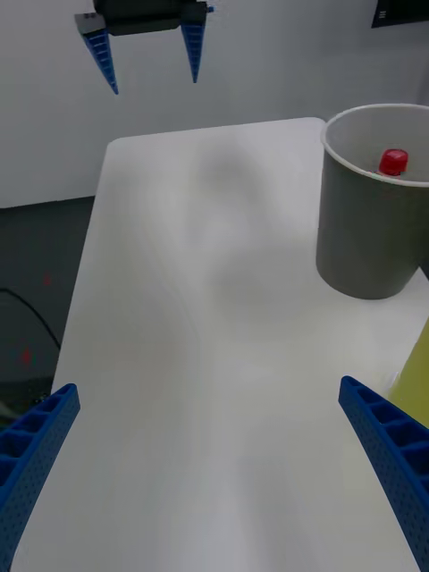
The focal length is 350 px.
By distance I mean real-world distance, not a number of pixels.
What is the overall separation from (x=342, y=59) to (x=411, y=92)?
0.488 meters

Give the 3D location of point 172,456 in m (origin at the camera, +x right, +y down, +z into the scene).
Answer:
(-0.048, 0.206, 0.431)

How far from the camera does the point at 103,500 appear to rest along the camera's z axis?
1.314 feet

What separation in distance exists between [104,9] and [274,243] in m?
0.443

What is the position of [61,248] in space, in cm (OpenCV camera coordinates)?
(-78.4, -21.0, 183.6)

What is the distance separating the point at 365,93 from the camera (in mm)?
1912

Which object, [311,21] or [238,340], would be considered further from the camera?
[311,21]

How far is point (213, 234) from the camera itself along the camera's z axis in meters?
0.704

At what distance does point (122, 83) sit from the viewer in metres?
1.694

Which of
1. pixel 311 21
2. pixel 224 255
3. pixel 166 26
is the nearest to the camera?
pixel 166 26

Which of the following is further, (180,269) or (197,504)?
(180,269)

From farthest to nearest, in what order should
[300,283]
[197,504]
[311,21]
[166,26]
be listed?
[311,21], [300,283], [166,26], [197,504]

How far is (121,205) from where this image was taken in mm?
776

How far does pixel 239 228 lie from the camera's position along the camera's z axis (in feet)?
2.344

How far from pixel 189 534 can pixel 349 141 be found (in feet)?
1.843

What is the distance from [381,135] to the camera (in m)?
0.529

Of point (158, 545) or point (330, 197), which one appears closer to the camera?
point (158, 545)

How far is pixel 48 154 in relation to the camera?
188.3 cm

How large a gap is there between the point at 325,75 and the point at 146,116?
37.91 inches

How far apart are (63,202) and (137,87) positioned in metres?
0.809

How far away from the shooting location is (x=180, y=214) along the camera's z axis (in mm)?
751

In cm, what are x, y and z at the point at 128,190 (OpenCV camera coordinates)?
(-19.1, -22.7, 81.3)

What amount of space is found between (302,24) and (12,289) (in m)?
1.863
